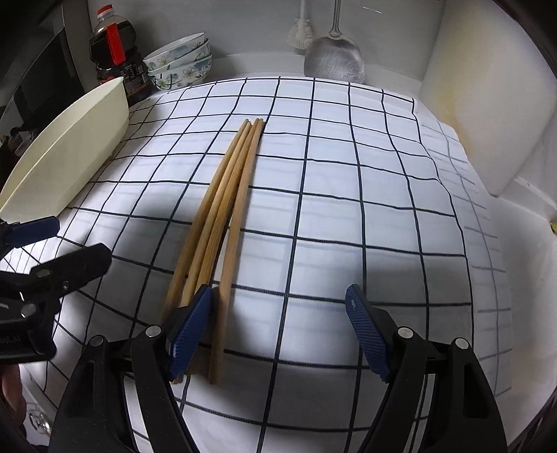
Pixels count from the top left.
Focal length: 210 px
**i need the depth for point 385,402
Answer in meters.**
0.041

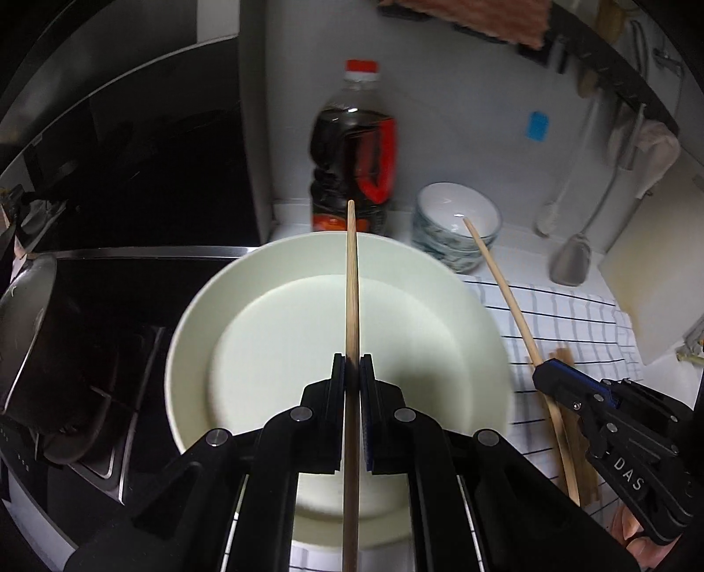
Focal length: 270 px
**i need the depth for point 191,372
Answer in meters.**
0.205

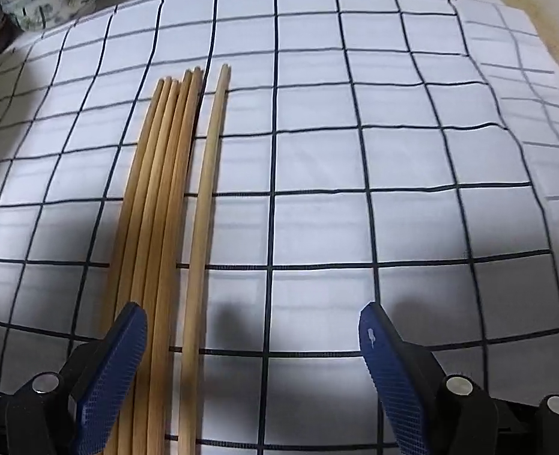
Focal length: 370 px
**i need the depth for point 418,100
Answer in meters.**
0.202

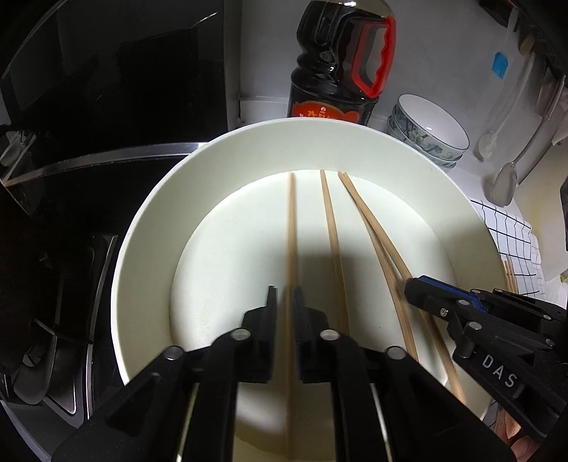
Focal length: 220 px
**i need the depth for point 192,102
Answer in meters.**
0.200

